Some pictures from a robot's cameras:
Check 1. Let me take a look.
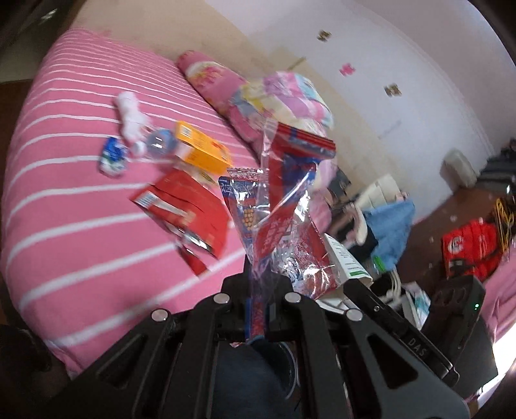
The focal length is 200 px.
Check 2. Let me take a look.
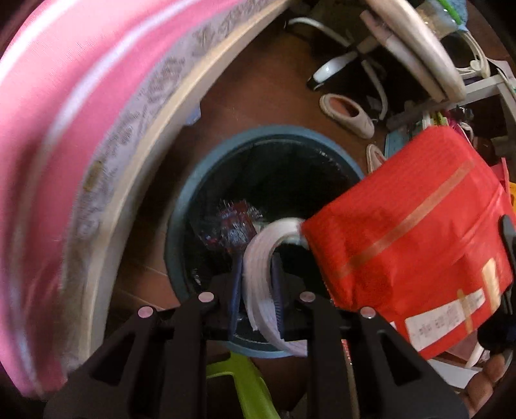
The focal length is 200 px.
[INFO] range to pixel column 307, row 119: 23.0 inches
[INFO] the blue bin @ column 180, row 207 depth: 6.4 inches
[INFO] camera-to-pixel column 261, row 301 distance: 4.2 inches
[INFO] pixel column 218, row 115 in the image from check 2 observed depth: 19.2 inches
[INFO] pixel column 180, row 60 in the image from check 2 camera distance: 5.7 inches
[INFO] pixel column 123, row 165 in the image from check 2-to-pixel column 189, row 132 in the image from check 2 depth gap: 12.0 inches
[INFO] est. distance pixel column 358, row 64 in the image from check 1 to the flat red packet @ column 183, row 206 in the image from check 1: 90.5 inches
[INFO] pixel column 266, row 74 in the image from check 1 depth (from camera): 77.5 inches
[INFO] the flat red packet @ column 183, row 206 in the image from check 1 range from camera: 13.1 inches
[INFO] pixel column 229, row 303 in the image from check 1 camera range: 3.1 inches
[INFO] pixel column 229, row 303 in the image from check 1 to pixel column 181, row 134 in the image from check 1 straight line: 14.5 inches
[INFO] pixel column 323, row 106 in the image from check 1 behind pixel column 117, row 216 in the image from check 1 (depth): 22.3 inches
